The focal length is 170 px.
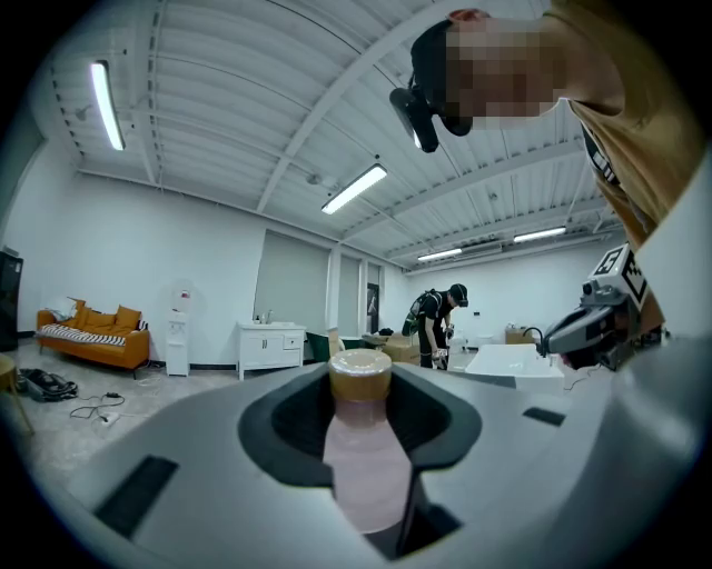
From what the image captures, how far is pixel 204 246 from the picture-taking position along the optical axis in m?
2.067

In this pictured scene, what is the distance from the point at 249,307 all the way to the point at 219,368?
109.5 cm

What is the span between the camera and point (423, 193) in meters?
2.277

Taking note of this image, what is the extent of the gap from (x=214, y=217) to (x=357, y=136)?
2.505m

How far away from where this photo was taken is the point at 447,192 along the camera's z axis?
1.995 m

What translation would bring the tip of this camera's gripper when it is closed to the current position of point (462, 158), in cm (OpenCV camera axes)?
(130.1, -158.3, 145.8)

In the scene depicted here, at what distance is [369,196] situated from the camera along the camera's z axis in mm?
2486

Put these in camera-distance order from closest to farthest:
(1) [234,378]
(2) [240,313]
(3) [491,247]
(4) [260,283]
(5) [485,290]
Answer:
(1) [234,378], (2) [240,313], (4) [260,283], (3) [491,247], (5) [485,290]

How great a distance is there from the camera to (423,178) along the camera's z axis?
2017 millimetres

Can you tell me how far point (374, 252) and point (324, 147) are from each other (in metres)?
3.010

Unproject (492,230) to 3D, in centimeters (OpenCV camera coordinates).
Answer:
(276.3, -105.8, 275.8)

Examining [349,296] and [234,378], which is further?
[349,296]

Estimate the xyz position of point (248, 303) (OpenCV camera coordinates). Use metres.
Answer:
(-1.756, 0.349, 2.488)

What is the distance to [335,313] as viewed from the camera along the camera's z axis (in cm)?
359.4

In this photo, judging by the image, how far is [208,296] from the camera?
2.062 m

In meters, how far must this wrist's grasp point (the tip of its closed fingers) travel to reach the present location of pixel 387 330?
3.905

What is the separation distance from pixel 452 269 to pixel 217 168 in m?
5.745

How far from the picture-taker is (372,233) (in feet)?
12.148

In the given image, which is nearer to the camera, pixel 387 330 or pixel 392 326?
pixel 387 330

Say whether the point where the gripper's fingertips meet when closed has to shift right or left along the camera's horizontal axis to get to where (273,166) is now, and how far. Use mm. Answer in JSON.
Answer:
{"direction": "left", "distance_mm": 1095}

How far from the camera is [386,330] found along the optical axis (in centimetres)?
379.5

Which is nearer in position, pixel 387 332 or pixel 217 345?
pixel 217 345

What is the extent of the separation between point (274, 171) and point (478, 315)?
5373mm

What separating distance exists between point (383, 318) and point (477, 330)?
266.5 centimetres

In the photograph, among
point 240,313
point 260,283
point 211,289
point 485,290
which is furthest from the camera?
point 485,290

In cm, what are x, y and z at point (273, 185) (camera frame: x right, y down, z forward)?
(-111.6, -133.4, 196.2)

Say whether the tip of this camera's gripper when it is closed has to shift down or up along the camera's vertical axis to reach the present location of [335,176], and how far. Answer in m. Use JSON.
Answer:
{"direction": "up", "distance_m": 1.530}
